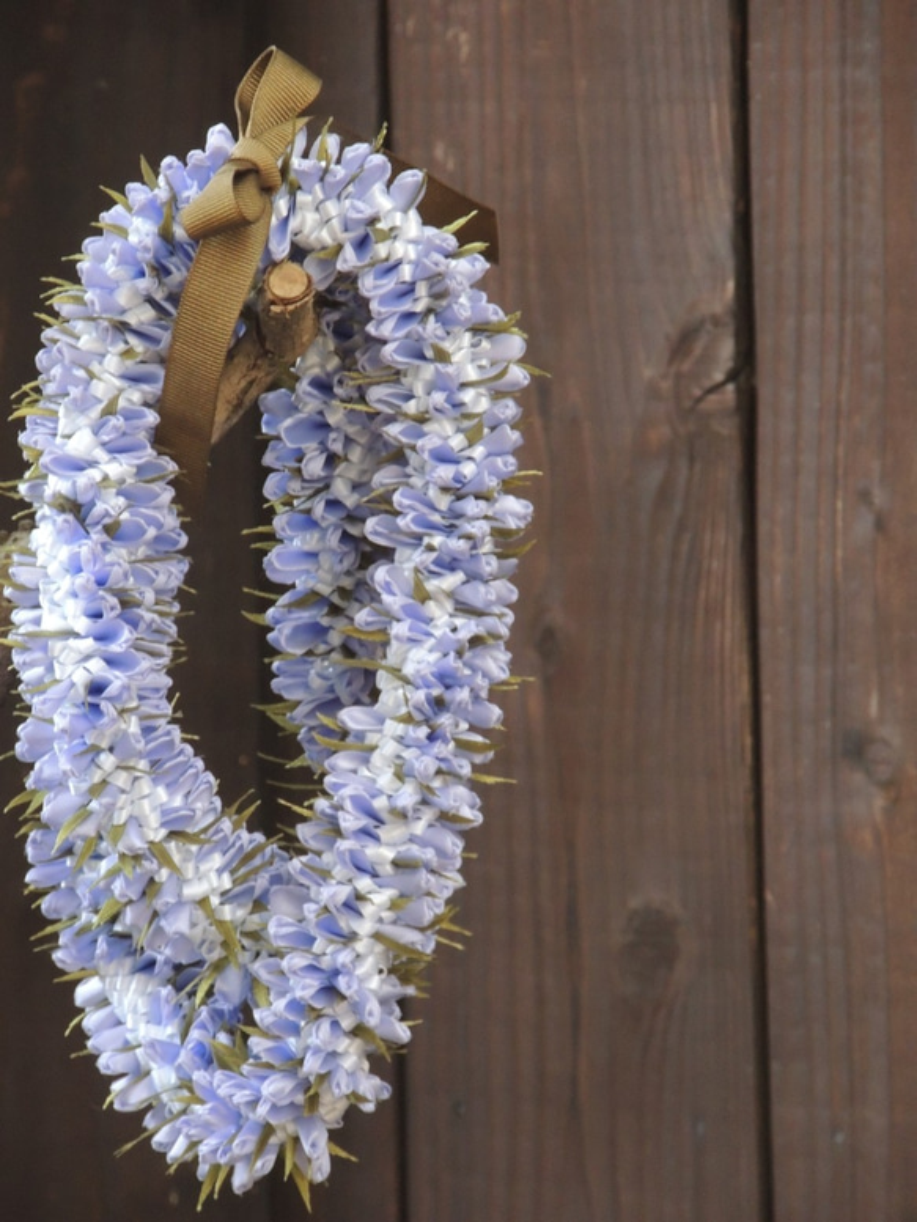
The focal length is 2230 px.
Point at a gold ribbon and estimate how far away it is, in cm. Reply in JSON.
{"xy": [227, 258], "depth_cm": 89.0}
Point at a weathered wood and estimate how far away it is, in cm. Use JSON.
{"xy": [266, 343], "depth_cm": 93.3}
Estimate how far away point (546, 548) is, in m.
1.221
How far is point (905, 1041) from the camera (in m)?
1.185
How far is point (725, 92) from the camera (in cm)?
119.6
